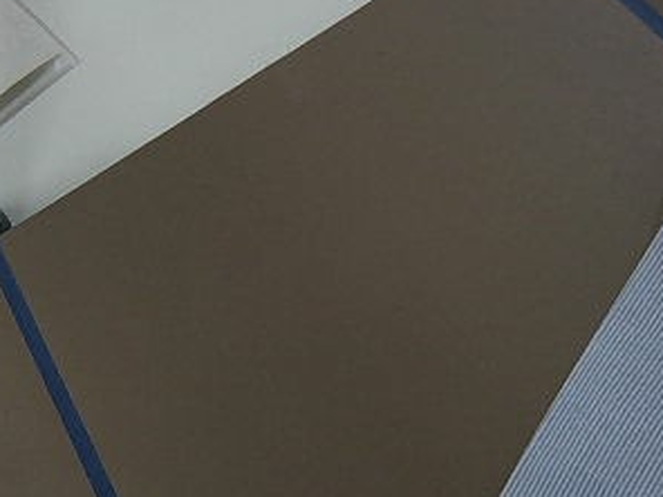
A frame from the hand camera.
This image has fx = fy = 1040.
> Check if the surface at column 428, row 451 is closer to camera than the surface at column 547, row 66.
yes
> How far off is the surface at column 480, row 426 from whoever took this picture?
Depth: 51.6 cm.
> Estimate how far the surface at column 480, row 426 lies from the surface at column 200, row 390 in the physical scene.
The distance is about 15.3 cm.
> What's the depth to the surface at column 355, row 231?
The depth is 58.8 cm.
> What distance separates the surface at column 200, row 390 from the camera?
Estimated at 56.2 cm.
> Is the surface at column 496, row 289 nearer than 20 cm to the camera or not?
no
